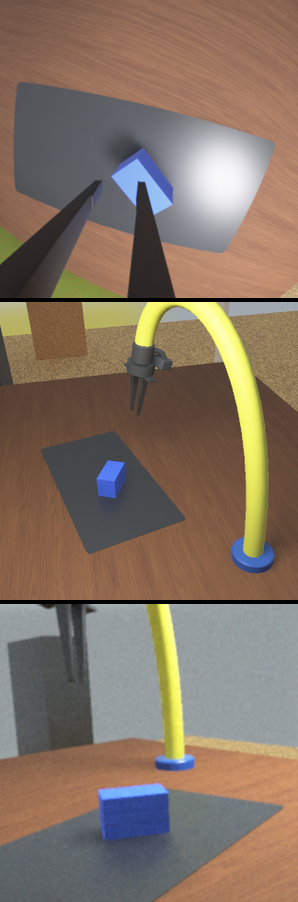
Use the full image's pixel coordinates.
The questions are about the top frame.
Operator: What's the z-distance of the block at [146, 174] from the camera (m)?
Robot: 0.286 metres
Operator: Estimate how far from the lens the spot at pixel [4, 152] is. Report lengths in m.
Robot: 0.378 metres
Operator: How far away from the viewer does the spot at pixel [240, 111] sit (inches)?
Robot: 11.8 inches
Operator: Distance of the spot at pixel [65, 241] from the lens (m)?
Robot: 0.064 metres
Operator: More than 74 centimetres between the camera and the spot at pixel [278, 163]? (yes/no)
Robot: No
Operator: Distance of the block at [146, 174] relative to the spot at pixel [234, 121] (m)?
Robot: 0.163 metres
